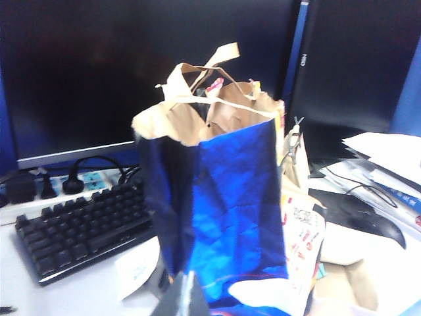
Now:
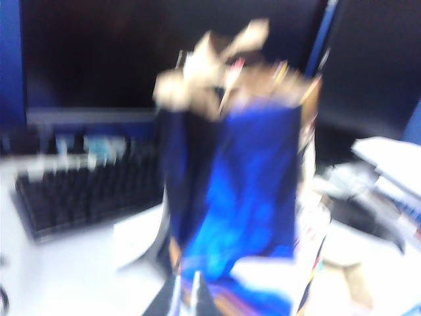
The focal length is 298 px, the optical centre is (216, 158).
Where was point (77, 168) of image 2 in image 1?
[74, 205]
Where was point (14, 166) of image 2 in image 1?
[12, 211]
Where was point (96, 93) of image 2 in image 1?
[82, 129]
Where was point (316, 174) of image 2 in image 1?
[311, 174]
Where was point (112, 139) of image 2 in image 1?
[106, 171]
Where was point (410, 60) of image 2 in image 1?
[387, 51]
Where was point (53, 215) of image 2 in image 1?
[55, 256]
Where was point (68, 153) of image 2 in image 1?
[64, 190]
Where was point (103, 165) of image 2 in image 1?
[99, 199]
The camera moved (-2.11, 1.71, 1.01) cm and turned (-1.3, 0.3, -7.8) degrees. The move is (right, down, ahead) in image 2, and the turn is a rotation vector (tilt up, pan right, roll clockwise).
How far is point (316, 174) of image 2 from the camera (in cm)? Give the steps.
Same point in image 1: (311, 174)
Lens distortion: small
Corrected for the turn = (311, 174) rotated by (1.3, -0.3, 7.8) degrees = (307, 180)
Shift in x = 307 - 316 = -9 px, too small to triangulate
Depth ≈ 84.8 cm
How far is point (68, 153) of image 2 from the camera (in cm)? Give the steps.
Same point in image 1: (64, 190)
Lens distortion: small
Corrected for the turn = (64, 190) rotated by (1.3, -0.3, 7.8) degrees = (60, 162)
Shift in y = 162 - 153 = 9 px, too small to triangulate
Depth ≈ 57.5 cm
